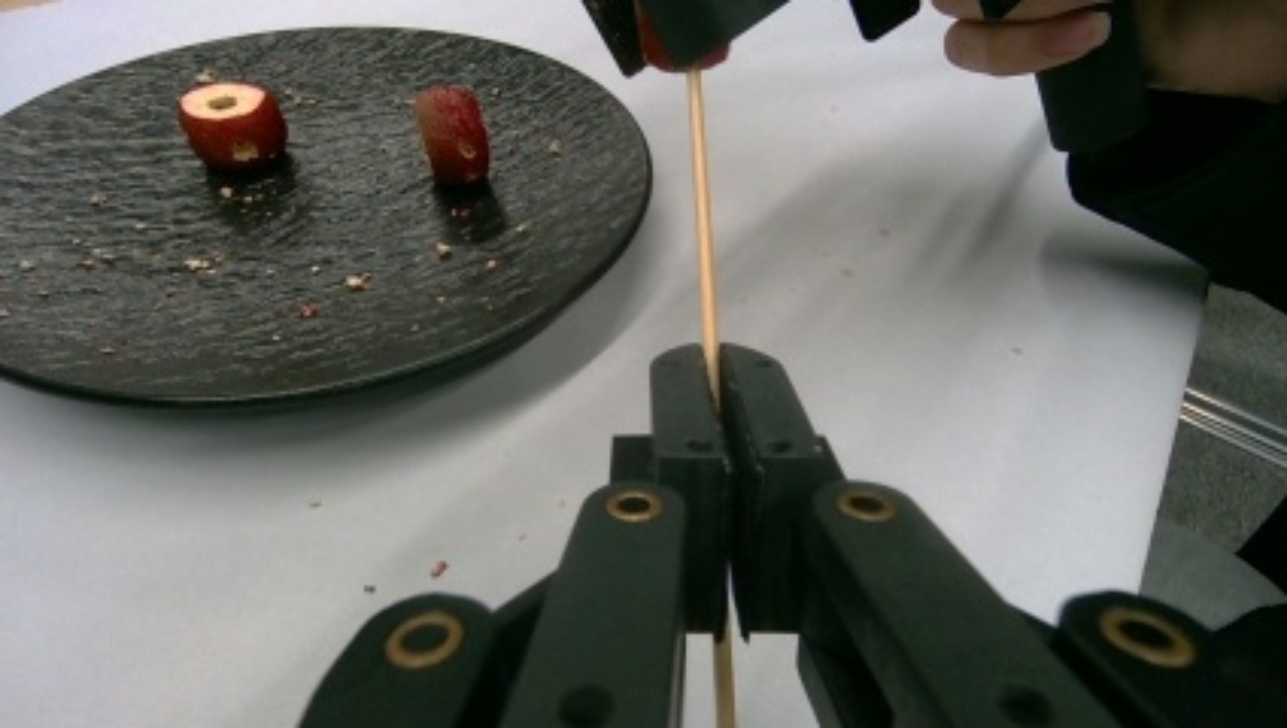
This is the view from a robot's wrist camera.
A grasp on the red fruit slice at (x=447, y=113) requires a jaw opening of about 2 cm.
